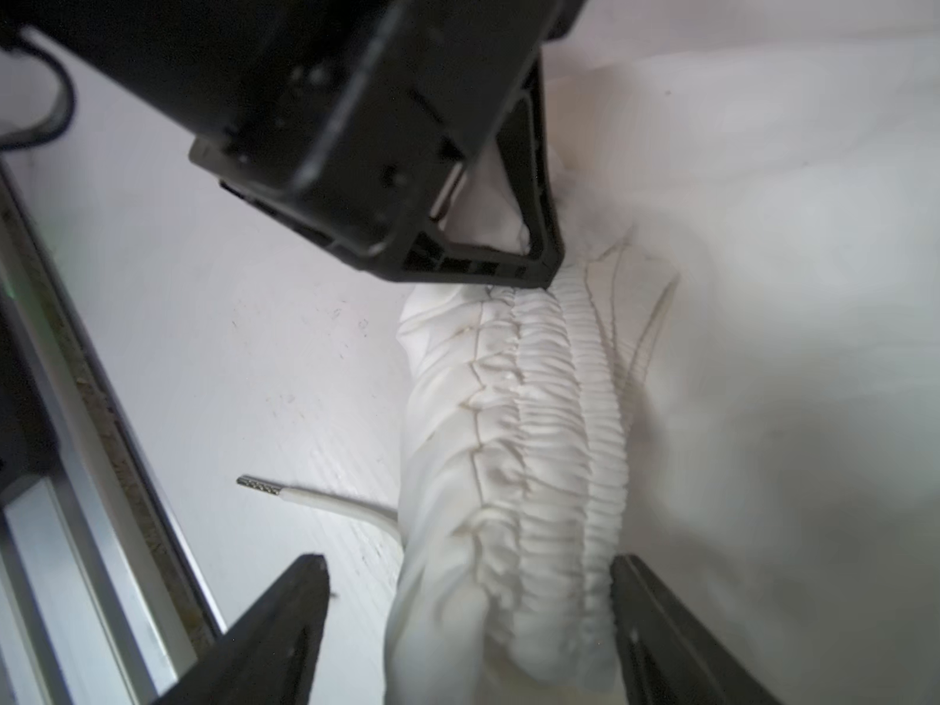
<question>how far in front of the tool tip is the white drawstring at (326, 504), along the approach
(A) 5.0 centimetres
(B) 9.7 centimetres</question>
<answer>A</answer>
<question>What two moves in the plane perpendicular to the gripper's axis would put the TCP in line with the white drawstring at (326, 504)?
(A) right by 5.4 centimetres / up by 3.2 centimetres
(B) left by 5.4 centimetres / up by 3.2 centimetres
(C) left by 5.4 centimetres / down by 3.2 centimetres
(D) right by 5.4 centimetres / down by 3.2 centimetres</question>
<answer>C</answer>
